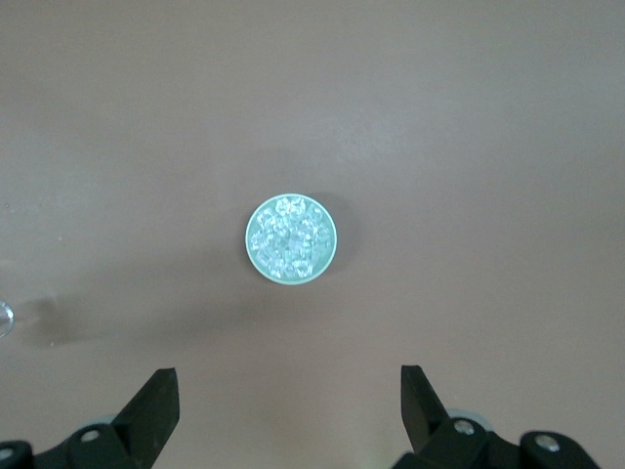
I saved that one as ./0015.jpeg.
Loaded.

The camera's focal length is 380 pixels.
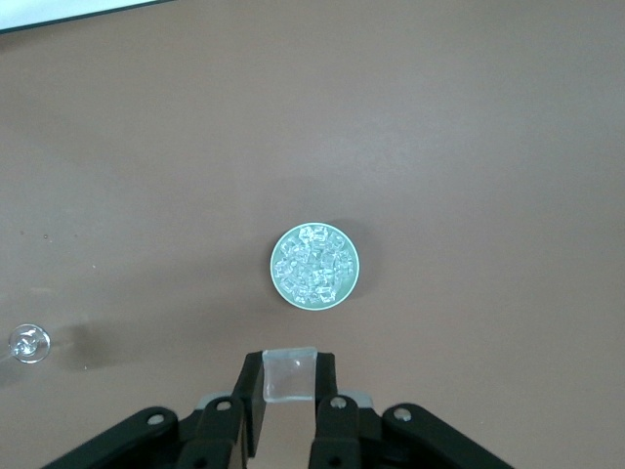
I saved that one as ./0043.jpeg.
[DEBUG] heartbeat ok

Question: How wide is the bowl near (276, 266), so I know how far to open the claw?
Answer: 5.4 inches

